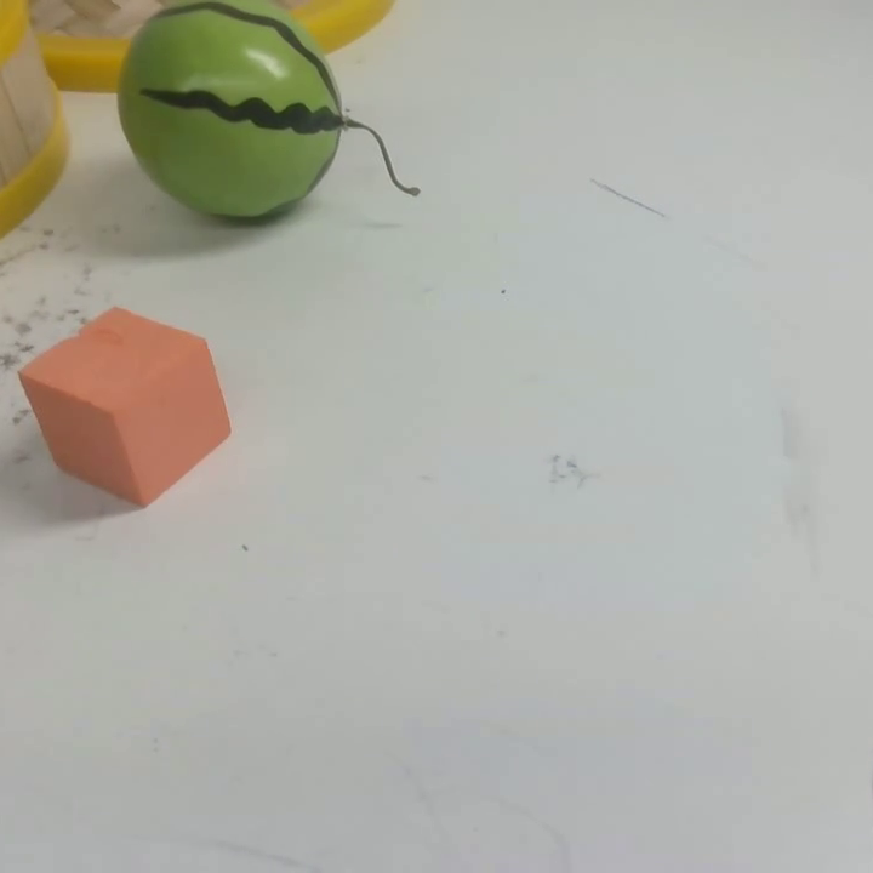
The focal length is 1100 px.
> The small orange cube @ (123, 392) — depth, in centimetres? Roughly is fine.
29 cm
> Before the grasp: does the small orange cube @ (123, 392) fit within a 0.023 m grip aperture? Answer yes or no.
no
